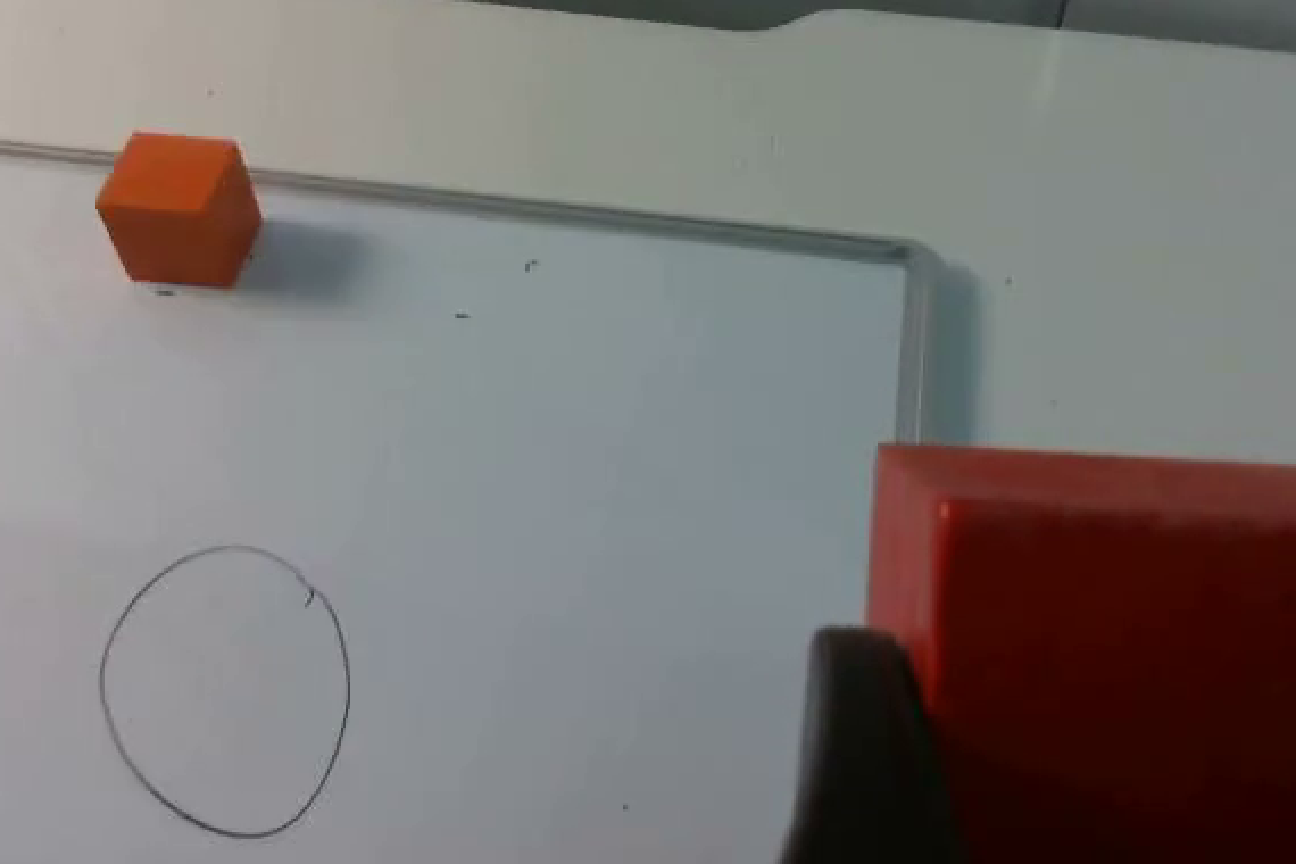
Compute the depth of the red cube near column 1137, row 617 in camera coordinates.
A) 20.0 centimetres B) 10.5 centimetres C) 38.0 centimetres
B
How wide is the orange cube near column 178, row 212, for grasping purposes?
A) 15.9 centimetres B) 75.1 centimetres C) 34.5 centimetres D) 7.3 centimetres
D
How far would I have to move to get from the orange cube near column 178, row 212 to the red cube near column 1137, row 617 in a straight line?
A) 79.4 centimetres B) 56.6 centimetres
B
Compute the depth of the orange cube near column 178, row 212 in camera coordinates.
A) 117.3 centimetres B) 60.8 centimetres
B
